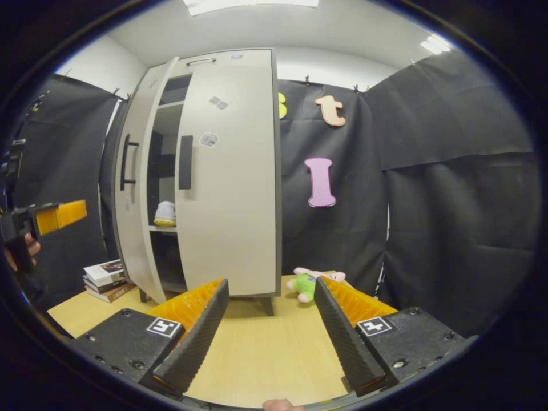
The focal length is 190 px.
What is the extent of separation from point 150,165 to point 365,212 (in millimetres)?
1181

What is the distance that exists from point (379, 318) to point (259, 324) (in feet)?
1.656

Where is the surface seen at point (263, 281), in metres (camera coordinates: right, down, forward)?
(-0.027, 0.236, 0.460)

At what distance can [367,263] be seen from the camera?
3.427 feet

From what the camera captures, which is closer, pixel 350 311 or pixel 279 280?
pixel 350 311

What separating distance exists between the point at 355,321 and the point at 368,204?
109.2 centimetres

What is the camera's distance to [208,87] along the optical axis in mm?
402

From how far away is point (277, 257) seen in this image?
470mm

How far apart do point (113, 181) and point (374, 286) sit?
5.232 feet

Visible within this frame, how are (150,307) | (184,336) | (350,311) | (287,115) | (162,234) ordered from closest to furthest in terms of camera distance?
(184,336)
(350,311)
(150,307)
(162,234)
(287,115)

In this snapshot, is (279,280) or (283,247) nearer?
(279,280)

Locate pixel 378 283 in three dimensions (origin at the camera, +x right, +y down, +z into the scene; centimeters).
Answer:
(76.9, 64.0, 105.9)

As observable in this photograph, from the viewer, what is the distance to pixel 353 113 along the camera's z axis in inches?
39.52

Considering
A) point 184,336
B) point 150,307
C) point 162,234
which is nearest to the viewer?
point 184,336

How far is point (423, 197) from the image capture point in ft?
2.380

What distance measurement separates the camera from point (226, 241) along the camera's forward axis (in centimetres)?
43.7

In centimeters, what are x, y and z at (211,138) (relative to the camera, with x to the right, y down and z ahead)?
(-15.5, -19.1, 41.3)

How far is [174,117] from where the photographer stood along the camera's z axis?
539mm

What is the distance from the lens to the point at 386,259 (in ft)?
3.341

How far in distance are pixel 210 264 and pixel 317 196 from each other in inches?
27.82

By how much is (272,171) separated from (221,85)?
0.337m

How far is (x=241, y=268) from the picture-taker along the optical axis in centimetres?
44.6
